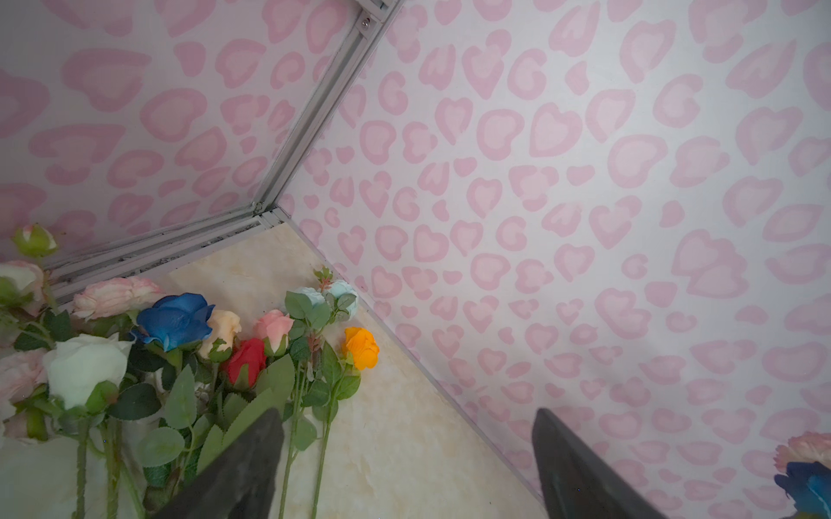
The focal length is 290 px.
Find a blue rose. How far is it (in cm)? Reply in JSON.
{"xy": [174, 323], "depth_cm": 28.2}
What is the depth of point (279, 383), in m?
0.376
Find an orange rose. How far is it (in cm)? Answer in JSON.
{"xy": [359, 344], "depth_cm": 49.0}
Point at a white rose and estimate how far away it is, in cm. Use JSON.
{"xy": [85, 361], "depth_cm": 23.1}
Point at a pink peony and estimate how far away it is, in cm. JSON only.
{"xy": [114, 296], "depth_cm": 27.7}
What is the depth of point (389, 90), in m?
0.485
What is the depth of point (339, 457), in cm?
40.9
